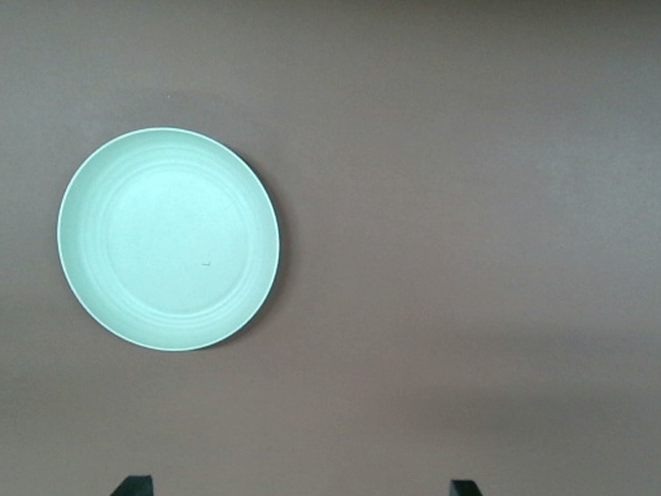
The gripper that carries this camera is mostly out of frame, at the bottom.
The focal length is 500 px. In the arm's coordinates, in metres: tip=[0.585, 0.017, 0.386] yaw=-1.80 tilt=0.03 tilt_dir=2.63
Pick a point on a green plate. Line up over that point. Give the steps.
Green plate: at (169, 238)
Where the gripper would land: (328, 309)
Offset right in the picture ≈ -0.168 m
Offset up in the picture ≈ 0.080 m
Picture right, in the arm's axes = (cos(yaw), sin(yaw)) = (cos(-1.80), sin(-1.80)) = (-0.227, -0.974)
Picture up, in the arm's axes = (-sin(yaw), cos(yaw)) = (0.974, -0.227)
Move = offset right × picture right + offset up × picture up = -0.168 × (-0.227, -0.974) + 0.080 × (0.974, -0.227) = (0.116, 0.145) m
New position = tip + move = (0.585, 0.017) + (0.116, 0.145) = (0.701, 0.162) m
Length of the move = √(0.116² + 0.145²) = 0.186 m
Lined up already (within 0.02 m)? 0.186 ≥ 0.02, so no
